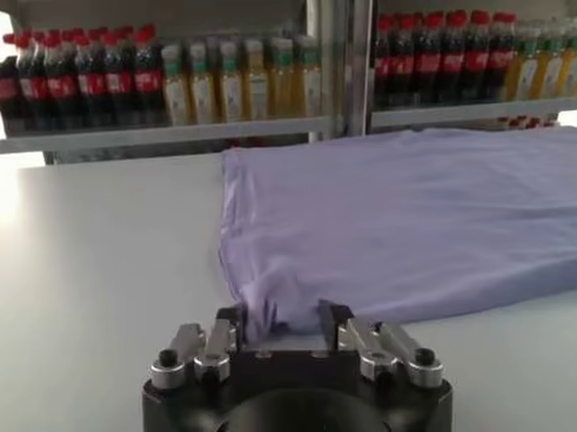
So how far away from us is pixel column 61, row 258 in this picture (centimetres)? Use a full sentence. -> The estimated depth of pixel column 61, row 258 from the camera is 31.7 centimeters.
The T-shirt near column 424, row 216 is how far from the camera (centimetres)? Use a full sentence. -> The range from the camera to the T-shirt near column 424, row 216 is 37.8 centimeters.
Depth check: is pixel column 438, row 85 in front of pixel column 68, row 176 from the camera's point of view? -> No.
Which is more close to camera, pixel column 423, row 144 or pixel column 192, row 65? Use a full sentence. -> Of pixel column 423, row 144 and pixel column 192, row 65, the lower depth value goes to pixel column 423, row 144.
In three-dimensional space, how far apart are pixel column 68, row 176 and the T-shirt near column 424, row 216 (centimetres)? Use a full sentence. -> A string stretched from pixel column 68, row 176 to the T-shirt near column 424, row 216 would measure 42.8 centimeters.
Need depth of pixel column 551, row 115 from the camera. Answer in centimetres. Use a full sentence. -> The estimated depth of pixel column 551, row 115 from the camera is 148.7 centimeters.
How far from the camera would you say pixel column 185, row 75 is (centimetres)? Answer in a sentence. -> The camera's distance to pixel column 185, row 75 comes out to 100.1 centimeters.
In three-dimensional space, how far apart are pixel column 61, row 258 and pixel column 185, row 75 (centimetres)? Use a full sentence. -> The 3D distance between pixel column 61, row 258 and pixel column 185, row 75 comes to 79.9 centimeters.
